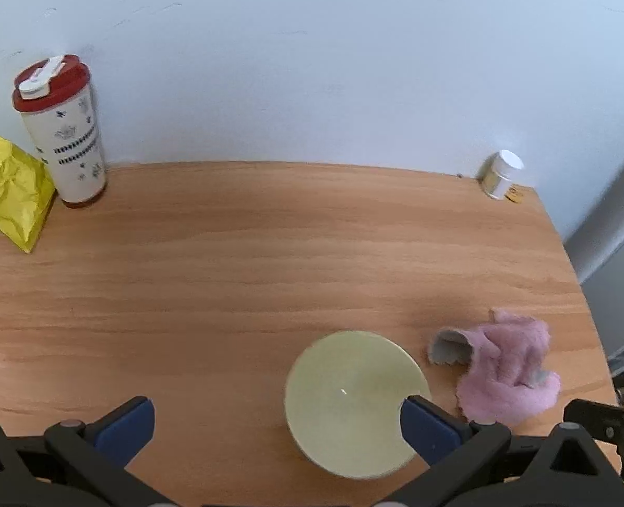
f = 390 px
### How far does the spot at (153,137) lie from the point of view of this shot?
Depth: 17.3 inches.

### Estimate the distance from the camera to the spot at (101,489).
I'd estimate 2.1 inches.

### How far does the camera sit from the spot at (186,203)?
About 17.3 inches from the camera.

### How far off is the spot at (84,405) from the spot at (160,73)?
They're about 13.6 inches apart.

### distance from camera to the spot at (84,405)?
Its depth is about 11.3 inches.

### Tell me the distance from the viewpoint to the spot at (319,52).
Depth: 15.1 inches.

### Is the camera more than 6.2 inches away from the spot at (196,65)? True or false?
True.

